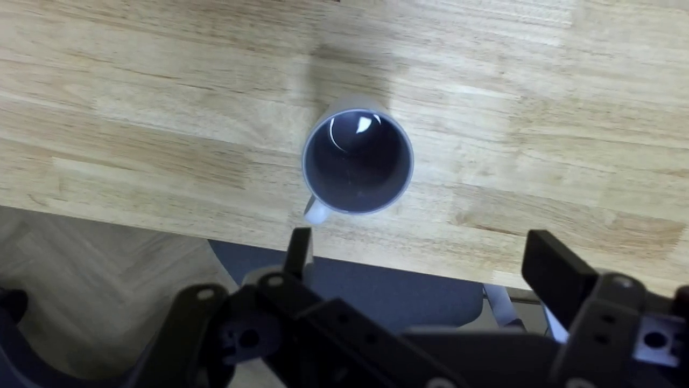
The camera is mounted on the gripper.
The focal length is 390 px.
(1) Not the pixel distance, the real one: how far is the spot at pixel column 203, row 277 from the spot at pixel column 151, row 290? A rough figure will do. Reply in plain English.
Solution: They're about 0.18 m apart.
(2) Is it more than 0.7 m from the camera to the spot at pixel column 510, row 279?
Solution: no
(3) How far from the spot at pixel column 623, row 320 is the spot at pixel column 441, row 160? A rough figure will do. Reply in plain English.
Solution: Best guess: 0.34 m.
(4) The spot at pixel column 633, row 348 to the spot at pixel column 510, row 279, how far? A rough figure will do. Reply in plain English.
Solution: Best guess: 0.43 m.
